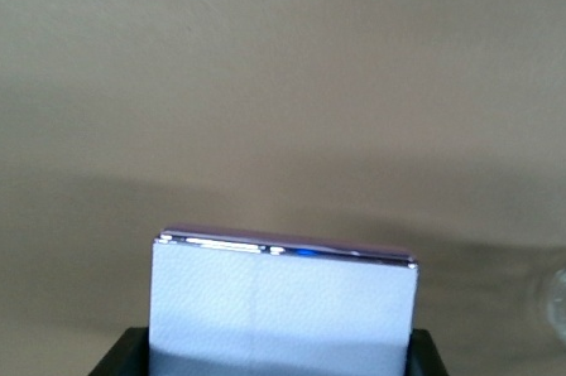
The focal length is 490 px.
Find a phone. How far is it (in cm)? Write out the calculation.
Position in the image: (281, 332)
Edges: (149, 347), (404, 358)
Apparent size = √((404 − 149)² + (358 − 347)²) = 255 px
True size ≈ 7.3 cm
Distance = focal length × true size ÷ apparent size = 490 × 7.3 ÷ 255 = 14.0 cm
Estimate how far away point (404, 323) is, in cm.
13.7
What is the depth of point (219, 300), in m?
0.138
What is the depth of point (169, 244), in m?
0.137
